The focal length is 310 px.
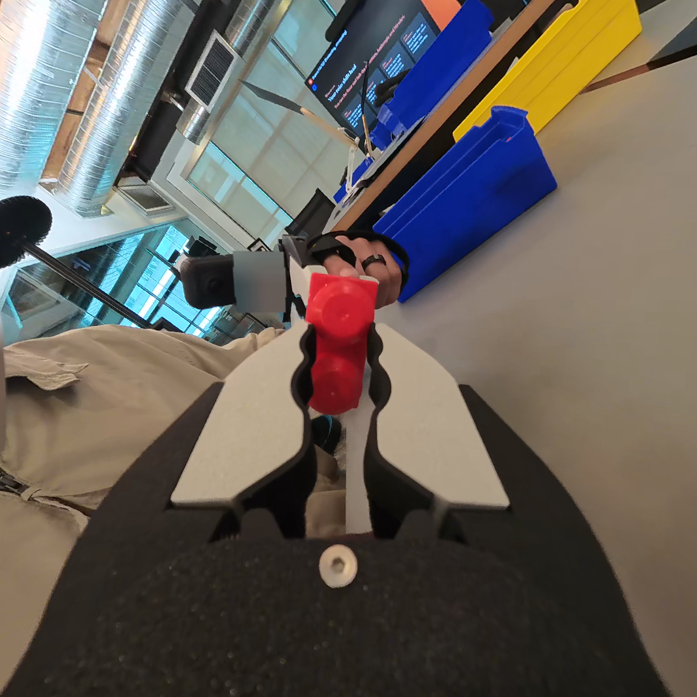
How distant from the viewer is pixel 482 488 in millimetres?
65

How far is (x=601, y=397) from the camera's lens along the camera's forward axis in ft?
0.674

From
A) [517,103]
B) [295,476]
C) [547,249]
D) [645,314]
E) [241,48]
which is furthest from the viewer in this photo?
[241,48]

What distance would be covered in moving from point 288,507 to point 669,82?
0.611m

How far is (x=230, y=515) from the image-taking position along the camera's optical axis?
0.061 m

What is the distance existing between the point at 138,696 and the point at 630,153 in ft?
1.711

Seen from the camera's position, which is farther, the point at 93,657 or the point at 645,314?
the point at 645,314

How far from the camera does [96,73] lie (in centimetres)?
290.9

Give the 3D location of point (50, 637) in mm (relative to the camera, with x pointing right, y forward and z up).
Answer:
(-43, 43, -42)

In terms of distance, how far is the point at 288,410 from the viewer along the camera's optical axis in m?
0.083

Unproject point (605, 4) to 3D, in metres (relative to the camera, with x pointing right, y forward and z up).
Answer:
(0.397, 0.496, 0.532)

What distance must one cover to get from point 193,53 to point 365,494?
5.077 m

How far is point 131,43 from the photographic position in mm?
2525

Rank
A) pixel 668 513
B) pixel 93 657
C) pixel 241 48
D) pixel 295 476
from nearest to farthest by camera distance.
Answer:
pixel 93 657
pixel 295 476
pixel 668 513
pixel 241 48

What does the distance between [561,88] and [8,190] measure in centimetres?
371.0

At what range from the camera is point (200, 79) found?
3582mm

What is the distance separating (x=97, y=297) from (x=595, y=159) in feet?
6.374

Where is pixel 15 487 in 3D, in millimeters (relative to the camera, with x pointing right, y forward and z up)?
(-282, 253, -119)

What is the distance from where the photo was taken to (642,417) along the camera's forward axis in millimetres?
181

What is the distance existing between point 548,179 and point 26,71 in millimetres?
3294

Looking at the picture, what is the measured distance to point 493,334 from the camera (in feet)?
1.065

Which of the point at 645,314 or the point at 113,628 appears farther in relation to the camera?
the point at 645,314

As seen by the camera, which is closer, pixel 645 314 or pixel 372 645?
pixel 372 645
